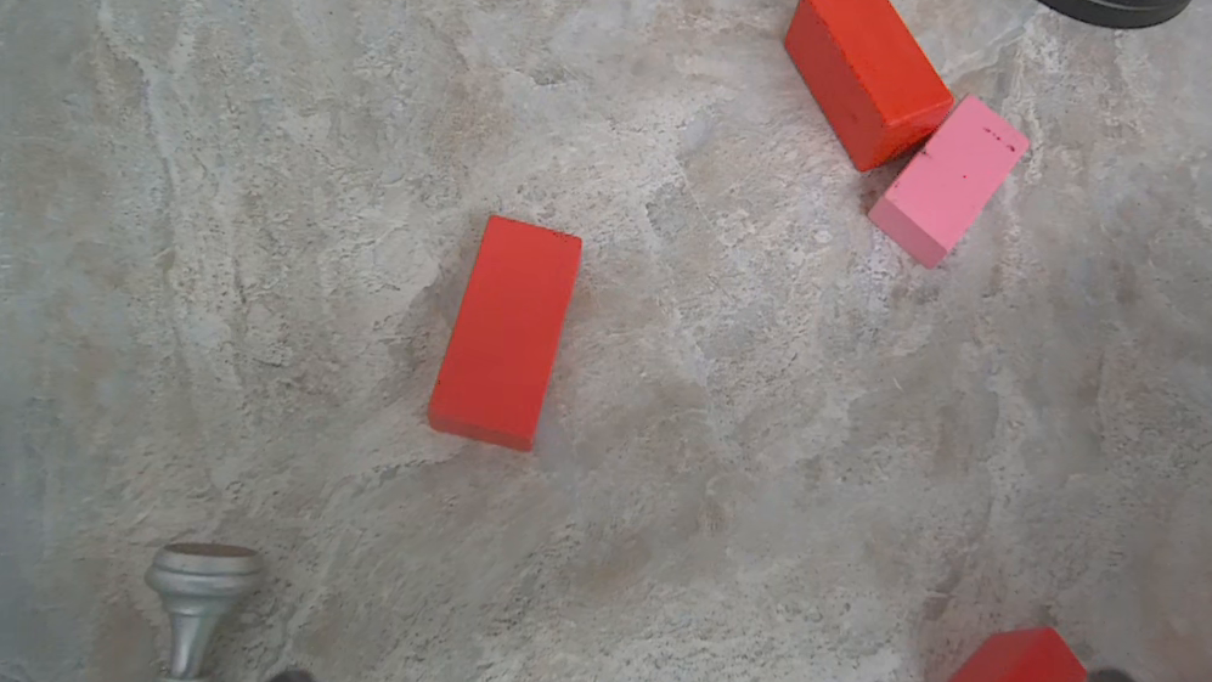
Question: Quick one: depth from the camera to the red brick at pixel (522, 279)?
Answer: 234 mm.

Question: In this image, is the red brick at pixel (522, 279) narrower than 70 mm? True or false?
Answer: True.

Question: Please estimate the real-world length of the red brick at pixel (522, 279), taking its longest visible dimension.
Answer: 58 mm.

